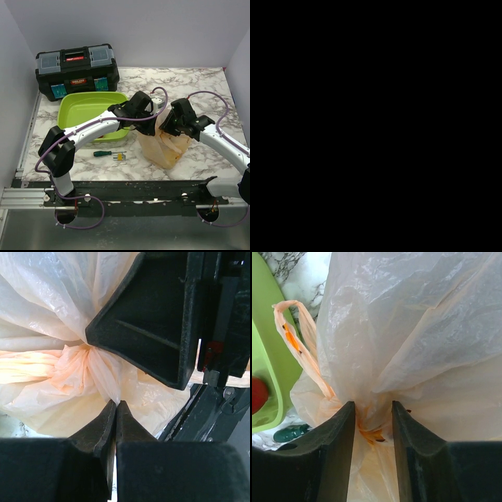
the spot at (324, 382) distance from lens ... 16.9 cm
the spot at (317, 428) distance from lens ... 9.6 cm
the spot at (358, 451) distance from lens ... 14.9 cm
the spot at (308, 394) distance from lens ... 18.1 cm
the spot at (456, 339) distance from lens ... 16.2 cm
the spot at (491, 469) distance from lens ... 3.1 cm
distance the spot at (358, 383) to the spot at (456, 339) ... 8.2 cm
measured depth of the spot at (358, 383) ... 15.9 cm
